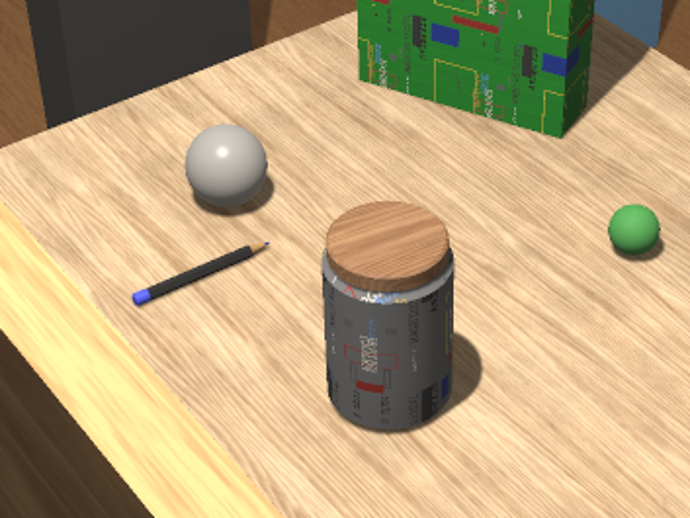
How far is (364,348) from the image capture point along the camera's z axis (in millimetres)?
1123

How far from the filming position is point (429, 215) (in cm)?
113.1

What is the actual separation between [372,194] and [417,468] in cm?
30.8

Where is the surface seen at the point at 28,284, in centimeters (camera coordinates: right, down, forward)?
(-7.1, 0.6, 37.6)

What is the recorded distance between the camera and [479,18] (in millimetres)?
1404

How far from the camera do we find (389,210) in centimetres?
113.7

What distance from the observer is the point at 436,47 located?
1.446 meters

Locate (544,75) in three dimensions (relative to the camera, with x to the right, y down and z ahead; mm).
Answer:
(166, -153, 1405)

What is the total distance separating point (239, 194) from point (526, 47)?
0.270 meters

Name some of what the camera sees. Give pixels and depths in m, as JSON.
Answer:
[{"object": "ball", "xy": [634, 229], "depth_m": 1.287}, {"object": "jar", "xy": [388, 313], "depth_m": 1.099}, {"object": "pencil", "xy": [196, 274], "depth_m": 1.298}]

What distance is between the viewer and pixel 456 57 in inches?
56.73

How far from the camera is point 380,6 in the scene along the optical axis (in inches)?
57.13

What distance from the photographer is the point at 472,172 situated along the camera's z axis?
1.402 metres
